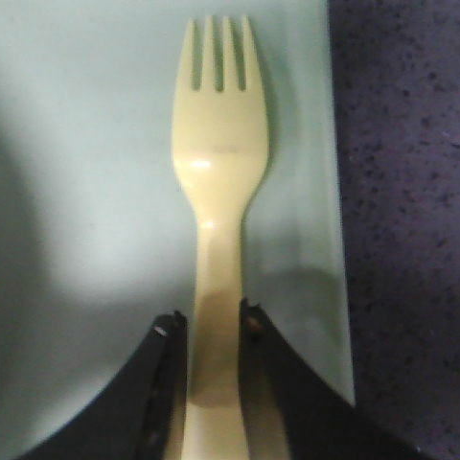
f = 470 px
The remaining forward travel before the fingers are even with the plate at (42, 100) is 1.7 inches.
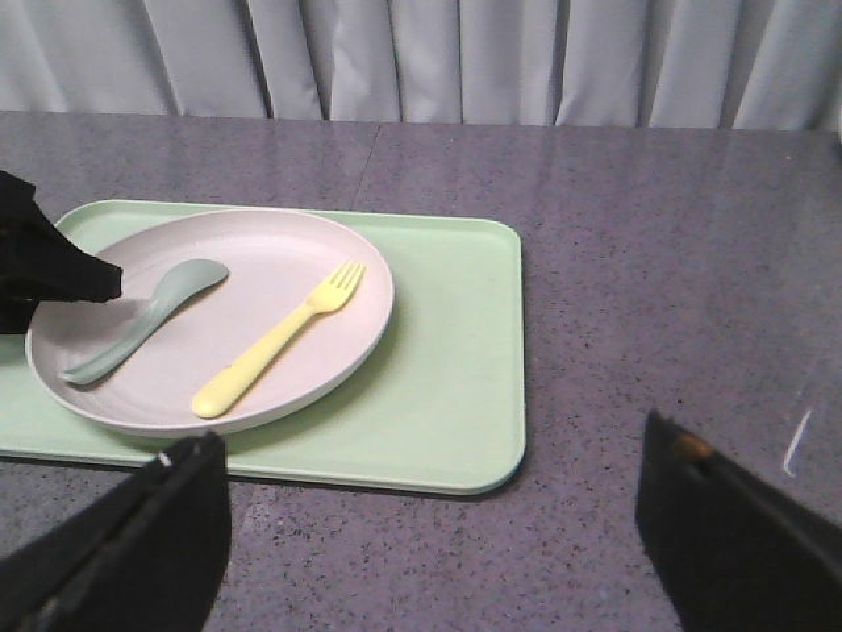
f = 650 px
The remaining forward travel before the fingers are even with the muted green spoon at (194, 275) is 13.5 inches.
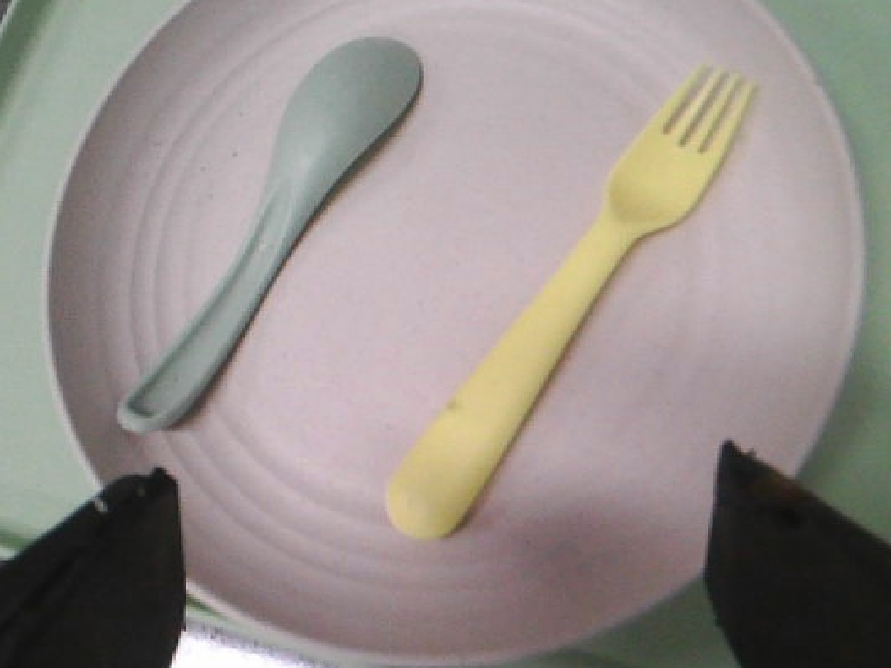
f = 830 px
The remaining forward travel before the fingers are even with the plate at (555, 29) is 7.3 inches.
